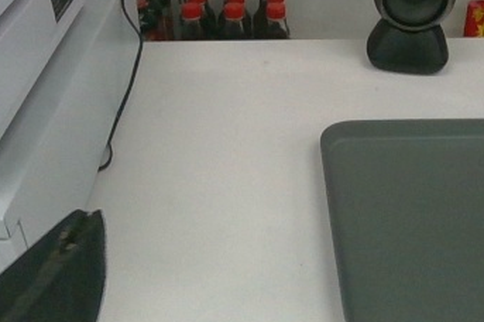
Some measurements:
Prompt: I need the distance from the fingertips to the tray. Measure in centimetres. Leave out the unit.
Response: 39.2

